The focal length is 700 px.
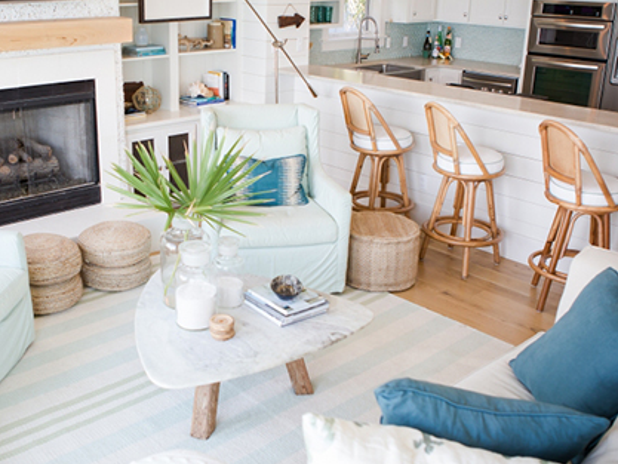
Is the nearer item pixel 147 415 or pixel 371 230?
pixel 147 415

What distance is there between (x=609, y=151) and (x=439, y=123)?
87 cm

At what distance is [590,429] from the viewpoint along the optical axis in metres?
1.53

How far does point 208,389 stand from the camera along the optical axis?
98.2 inches

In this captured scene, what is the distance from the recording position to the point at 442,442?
137cm

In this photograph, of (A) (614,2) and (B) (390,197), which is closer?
(B) (390,197)

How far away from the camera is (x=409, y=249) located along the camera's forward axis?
150 inches

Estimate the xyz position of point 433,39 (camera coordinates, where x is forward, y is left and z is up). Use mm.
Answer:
(7290, -1266, 1984)

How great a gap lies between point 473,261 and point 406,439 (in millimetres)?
3147

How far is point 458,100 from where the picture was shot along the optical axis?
4.21 m

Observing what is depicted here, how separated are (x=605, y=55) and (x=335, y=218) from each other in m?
3.22

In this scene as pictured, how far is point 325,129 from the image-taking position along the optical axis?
5084 millimetres

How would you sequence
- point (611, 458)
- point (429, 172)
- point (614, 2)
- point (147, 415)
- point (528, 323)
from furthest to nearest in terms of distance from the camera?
point (614, 2) → point (429, 172) → point (528, 323) → point (147, 415) → point (611, 458)

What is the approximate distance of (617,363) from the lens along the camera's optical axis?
1925mm

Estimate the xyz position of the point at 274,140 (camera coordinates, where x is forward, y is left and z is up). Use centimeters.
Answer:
(374, 19, 50)

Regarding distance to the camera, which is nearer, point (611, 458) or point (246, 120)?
point (611, 458)

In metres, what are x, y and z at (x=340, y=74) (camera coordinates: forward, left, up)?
(4.93, -0.21, 1.11)

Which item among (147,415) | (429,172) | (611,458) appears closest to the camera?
(611,458)

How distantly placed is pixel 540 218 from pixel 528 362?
2.11 meters

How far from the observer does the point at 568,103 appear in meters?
5.98

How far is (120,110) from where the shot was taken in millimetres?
4488

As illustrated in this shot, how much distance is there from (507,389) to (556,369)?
0.19 m

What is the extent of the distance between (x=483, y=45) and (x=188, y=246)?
17.5ft
